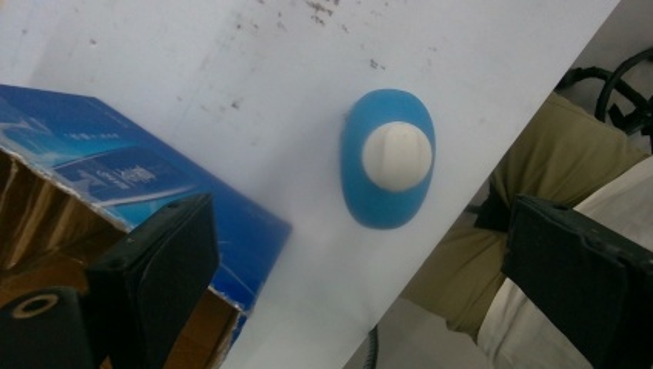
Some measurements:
I need to know which of the bottle located at (390, 168) and the box located at (116, 180) is farther from the camera.

box

Is point (419, 319) at less than 1400 millimetres from the camera?

Yes

Is the camera closer to point (257, 242) than to point (398, 62)?

Yes

